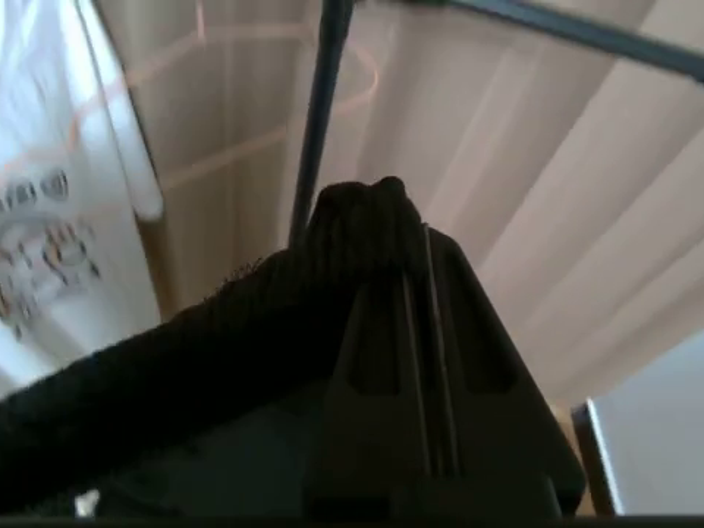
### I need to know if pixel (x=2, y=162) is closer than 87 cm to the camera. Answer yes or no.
Yes

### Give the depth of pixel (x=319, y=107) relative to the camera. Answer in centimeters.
42.0 cm, roughly.

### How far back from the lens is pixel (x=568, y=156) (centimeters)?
70.1 cm, roughly.

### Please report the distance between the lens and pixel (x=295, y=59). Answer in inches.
24.0 in or so.

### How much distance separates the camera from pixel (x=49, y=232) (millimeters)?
Somewhere near 649 mm.

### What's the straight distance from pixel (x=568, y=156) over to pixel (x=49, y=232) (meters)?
I get 0.734 m.

